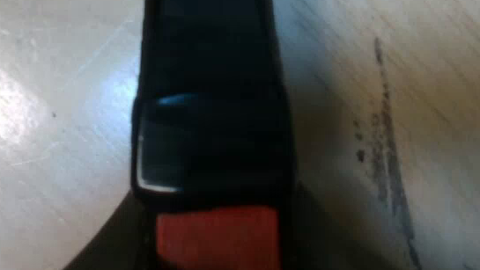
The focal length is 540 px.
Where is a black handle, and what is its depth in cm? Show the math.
Location: (207, 35)
Edge pixels: (144, 34), (274, 34)
Apparent span = 274 - 144 = 130 px
True span: about 2.2 cm
Distance = focal length * true span / apparent span = 540 * 2.2 / 130 = 9.1 cm
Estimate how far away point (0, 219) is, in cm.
13.6
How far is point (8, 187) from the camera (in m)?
0.136
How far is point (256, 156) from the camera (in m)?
0.084
